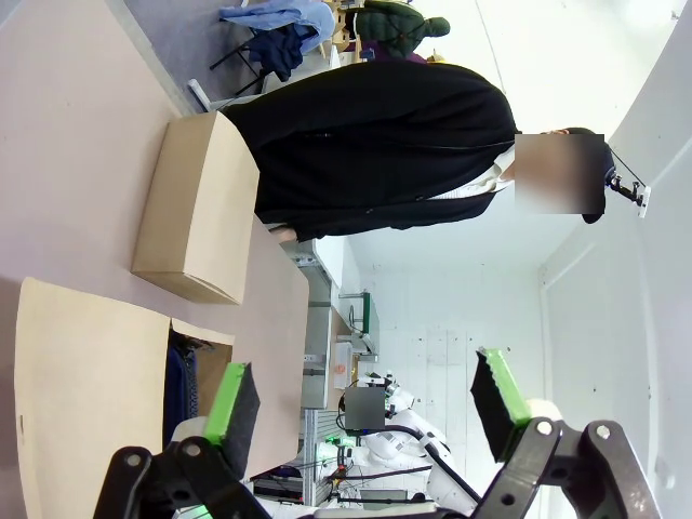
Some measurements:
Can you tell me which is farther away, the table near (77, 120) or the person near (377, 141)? The person.
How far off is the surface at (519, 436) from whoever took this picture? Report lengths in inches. 3.7 inches.
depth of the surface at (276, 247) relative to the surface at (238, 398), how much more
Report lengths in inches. 35.0 inches.
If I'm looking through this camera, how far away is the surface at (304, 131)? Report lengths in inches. 30.8 inches.
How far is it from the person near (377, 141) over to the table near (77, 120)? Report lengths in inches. 22.9 inches.
